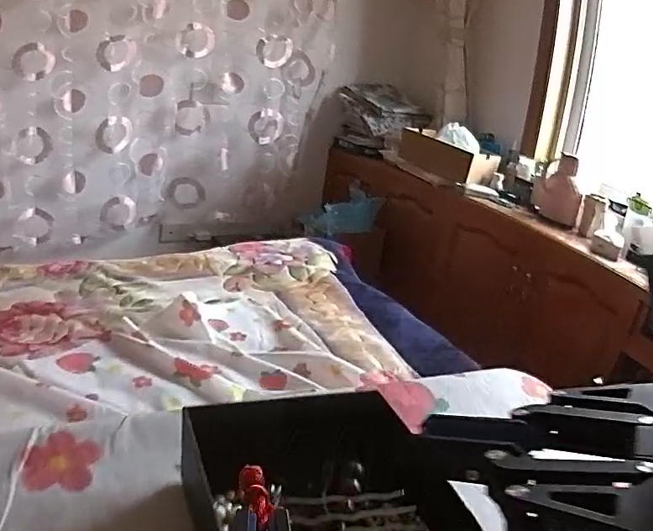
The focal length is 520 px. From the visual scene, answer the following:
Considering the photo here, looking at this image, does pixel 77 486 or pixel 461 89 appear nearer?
pixel 77 486

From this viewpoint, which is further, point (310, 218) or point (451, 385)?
point (310, 218)

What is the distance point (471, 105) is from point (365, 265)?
0.893 m

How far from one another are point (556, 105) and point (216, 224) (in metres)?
1.497

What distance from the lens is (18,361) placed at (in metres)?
0.787

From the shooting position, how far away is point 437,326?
5.999 feet

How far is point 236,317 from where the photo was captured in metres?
1.102

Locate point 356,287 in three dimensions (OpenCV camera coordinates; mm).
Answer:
(75, 55, 1311)

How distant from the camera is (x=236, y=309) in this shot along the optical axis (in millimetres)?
1131

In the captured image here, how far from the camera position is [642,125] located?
5.383 ft

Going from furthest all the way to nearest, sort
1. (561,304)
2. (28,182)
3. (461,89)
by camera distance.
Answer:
(461,89)
(28,182)
(561,304)

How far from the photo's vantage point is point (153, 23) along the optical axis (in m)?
1.733

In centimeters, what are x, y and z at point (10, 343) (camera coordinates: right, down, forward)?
(-59.6, 12.1, 84.3)

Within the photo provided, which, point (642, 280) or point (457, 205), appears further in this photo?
point (457, 205)

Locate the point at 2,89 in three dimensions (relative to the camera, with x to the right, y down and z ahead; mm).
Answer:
(-1098, -706, 1516)

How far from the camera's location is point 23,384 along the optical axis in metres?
0.717

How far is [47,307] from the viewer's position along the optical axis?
3.302ft

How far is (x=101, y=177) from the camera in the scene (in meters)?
1.850

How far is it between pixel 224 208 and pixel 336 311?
109.7 cm

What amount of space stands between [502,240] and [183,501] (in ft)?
4.874

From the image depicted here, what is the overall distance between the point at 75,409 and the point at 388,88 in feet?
6.823

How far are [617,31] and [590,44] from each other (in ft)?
0.456

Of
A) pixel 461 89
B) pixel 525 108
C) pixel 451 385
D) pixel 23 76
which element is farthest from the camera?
pixel 461 89
